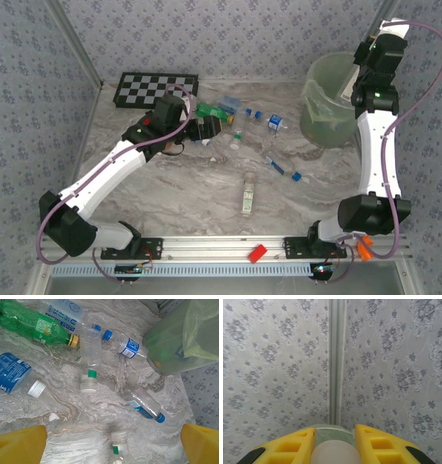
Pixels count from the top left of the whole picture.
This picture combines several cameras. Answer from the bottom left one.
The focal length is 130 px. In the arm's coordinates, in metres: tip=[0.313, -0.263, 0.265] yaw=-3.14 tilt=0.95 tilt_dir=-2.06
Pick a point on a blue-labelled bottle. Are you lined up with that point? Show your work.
Blue-labelled bottle: at (13, 373)
Going straight down, the gripper lands at: (49, 431)
Gap right in the image: about -0.082 m
Gap up in the image: about 0.092 m
Image right, in the arm's axes = (cos(yaw), sin(yaw)) = (cos(-3.14), sin(-3.14)) = (-1.000, -0.002)
Image up, in the arm's axes = (-sin(yaw), cos(yaw)) = (0.002, -1.000)
Move = gap right * image right + gap up * image up = -0.082 * (-1.000, -0.002) + 0.092 * (0.002, -1.000) = (0.082, -0.092) m
Goal = tip + move = (0.313, -0.263) + (0.082, -0.092) = (0.395, -0.355) m
Length of the move = sqrt(0.082^2 + (-0.092)^2) = 0.123 m
Lined up (within 0.02 m)? 0.123 >= 0.02, so no
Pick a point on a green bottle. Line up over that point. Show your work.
Green bottle: at (34, 323)
Going straight down, the gripper lands at: (49, 431)
Gap right in the image: about -0.072 m
Gap up in the image: about 0.205 m
Image right, in the arm's axes = (cos(yaw), sin(yaw)) = (cos(-3.14), sin(-3.14)) = (-1.000, -0.002)
Image up, in the arm's axes = (-sin(yaw), cos(yaw)) = (0.002, -1.000)
Move = gap right * image right + gap up * image up = -0.072 * (-1.000, -0.002) + 0.205 * (0.002, -1.000) = (0.072, -0.205) m
Goal = tip + move = (0.313, -0.263) + (0.072, -0.205) = (0.385, -0.468) m
Length of the move = sqrt(0.072^2 + (-0.205)^2) = 0.217 m
Lined up to begin with (within 0.02 m)? 0.217 >= 0.02, so no
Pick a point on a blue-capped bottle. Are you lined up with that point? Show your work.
Blue-capped bottle: at (143, 403)
Going straight down, the gripper lands at: (49, 431)
Gap right in the image: about 0.231 m
Gap up in the image: about 0.075 m
Image right, in the arm's axes = (cos(yaw), sin(yaw)) = (cos(-3.14), sin(-3.14)) = (-1.000, -0.002)
Image up, in the arm's axes = (-sin(yaw), cos(yaw)) = (0.002, -1.000)
Move = gap right * image right + gap up * image up = 0.231 * (-1.000, -0.002) + 0.075 * (0.002, -1.000) = (-0.231, -0.075) m
Goal = tip + move = (0.313, -0.263) + (-0.231, -0.075) = (0.082, -0.338) m
Length of the move = sqrt((-0.231)^2 + (-0.075)^2) = 0.243 m
Lined up (within 0.02 m)? 0.243 >= 0.02, so no
